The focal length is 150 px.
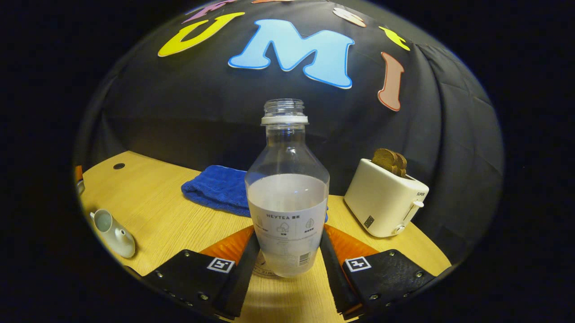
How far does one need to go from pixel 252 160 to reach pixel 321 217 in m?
0.321

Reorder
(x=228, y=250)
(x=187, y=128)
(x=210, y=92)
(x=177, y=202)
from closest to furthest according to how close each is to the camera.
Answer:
1. (x=228, y=250)
2. (x=177, y=202)
3. (x=210, y=92)
4. (x=187, y=128)

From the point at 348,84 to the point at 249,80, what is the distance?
283mm

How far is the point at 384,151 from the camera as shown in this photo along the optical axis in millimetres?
296

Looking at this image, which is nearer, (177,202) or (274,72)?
(177,202)

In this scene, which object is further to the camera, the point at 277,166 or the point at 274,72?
the point at 274,72

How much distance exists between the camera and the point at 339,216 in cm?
33.7

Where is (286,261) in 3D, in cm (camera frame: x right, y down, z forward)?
(-0.2, 9.9, 10.2)

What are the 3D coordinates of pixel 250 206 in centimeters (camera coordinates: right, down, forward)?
(-2.8, 3.4, 9.8)

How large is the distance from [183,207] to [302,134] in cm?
28.5

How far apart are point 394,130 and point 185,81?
72.9 centimetres

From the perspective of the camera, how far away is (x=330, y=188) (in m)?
0.464

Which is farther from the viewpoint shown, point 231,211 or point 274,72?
point 274,72

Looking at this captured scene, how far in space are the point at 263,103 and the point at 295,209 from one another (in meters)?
0.330

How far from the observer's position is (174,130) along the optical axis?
1.056 feet

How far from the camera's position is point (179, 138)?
1.102 ft

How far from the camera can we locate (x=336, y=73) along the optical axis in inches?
12.54

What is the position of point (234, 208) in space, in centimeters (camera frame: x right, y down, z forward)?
(-10.9, 9.7, 25.6)

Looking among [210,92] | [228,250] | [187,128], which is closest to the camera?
[228,250]

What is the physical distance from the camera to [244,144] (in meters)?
0.368

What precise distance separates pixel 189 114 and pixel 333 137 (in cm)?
42.6

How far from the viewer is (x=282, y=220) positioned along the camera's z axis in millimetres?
87

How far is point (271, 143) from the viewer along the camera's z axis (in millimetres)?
98
